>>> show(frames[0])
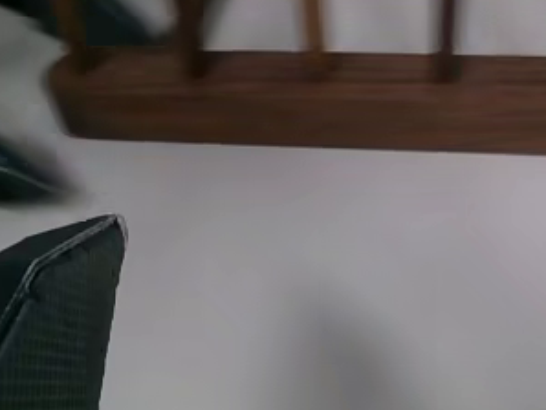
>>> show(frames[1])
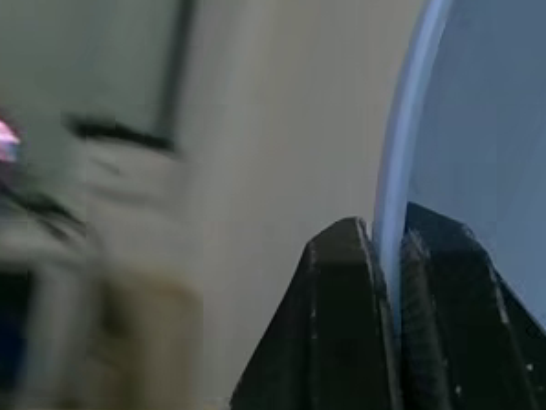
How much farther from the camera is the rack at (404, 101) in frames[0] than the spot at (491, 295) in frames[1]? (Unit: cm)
13.6
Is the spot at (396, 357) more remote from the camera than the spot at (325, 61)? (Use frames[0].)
no
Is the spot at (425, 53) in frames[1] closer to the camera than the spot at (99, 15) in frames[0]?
yes
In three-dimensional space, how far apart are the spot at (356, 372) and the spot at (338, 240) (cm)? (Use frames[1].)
1.8
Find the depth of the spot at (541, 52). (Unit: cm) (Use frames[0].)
23.9
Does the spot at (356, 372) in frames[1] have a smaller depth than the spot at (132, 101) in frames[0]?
yes
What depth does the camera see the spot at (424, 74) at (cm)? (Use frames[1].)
8.1
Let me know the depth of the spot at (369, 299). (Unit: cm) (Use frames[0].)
18.1
